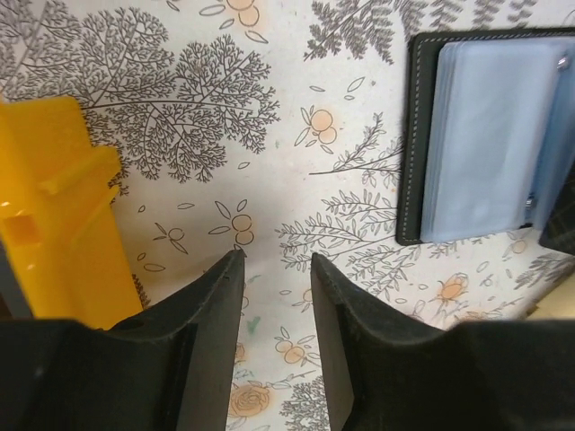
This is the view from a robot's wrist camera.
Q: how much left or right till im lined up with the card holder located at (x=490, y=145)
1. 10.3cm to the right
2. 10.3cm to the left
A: 1
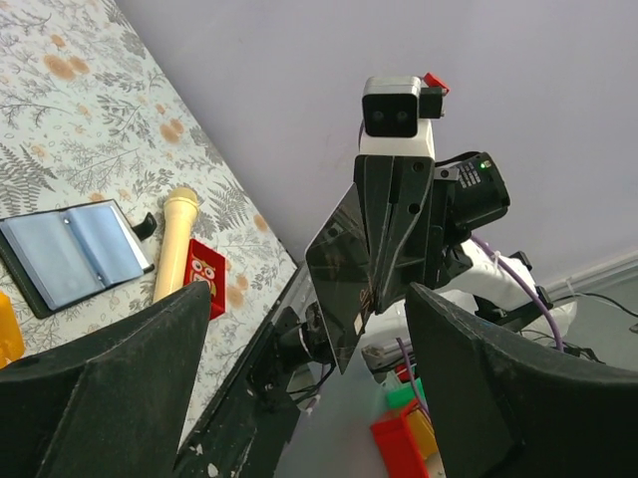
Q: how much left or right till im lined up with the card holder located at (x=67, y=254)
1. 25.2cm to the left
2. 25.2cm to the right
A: 1
